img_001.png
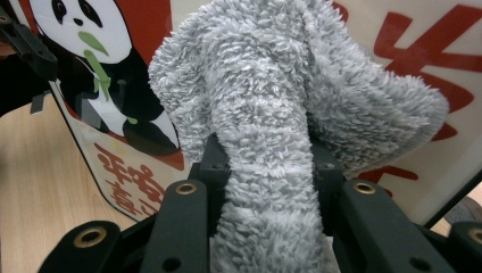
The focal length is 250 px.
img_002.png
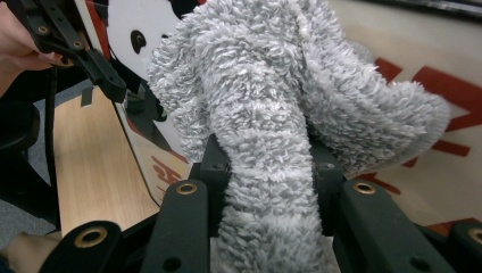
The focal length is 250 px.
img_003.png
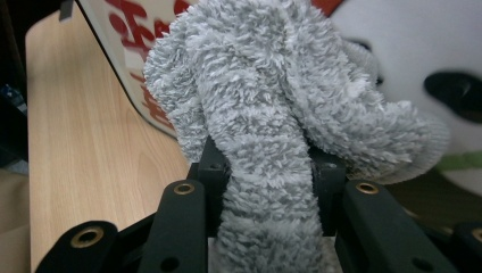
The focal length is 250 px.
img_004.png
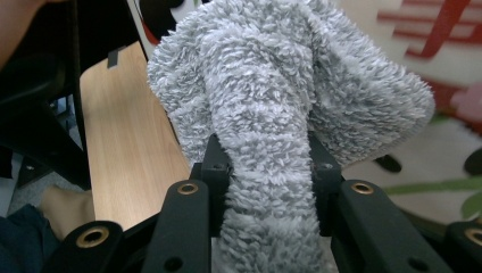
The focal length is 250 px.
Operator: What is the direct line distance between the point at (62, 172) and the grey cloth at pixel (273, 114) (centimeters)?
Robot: 52.3cm.
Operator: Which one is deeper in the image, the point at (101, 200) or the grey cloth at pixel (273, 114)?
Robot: The point at (101, 200).
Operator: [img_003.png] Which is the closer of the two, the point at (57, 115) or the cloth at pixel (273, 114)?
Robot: The cloth at pixel (273, 114).
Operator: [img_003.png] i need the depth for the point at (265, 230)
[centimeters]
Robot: 7.3cm.
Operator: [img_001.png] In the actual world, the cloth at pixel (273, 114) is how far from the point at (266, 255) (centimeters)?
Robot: 4.3cm.
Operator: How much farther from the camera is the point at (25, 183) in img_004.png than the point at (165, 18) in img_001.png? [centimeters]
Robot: 113.6cm.
